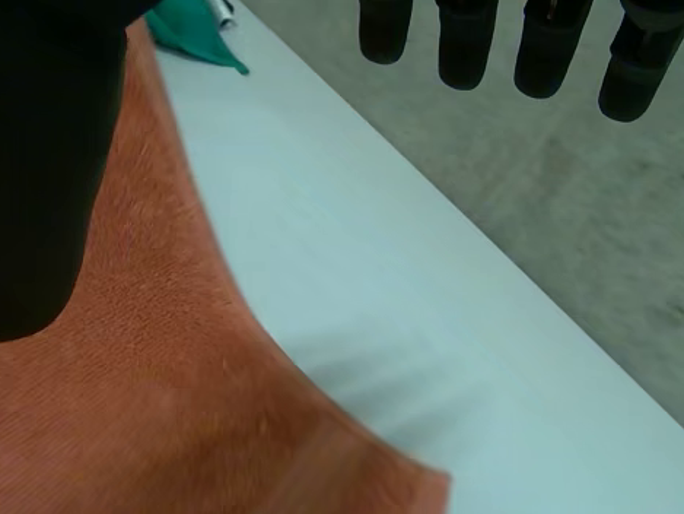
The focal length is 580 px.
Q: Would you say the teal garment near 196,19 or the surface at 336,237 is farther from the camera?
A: The teal garment near 196,19.
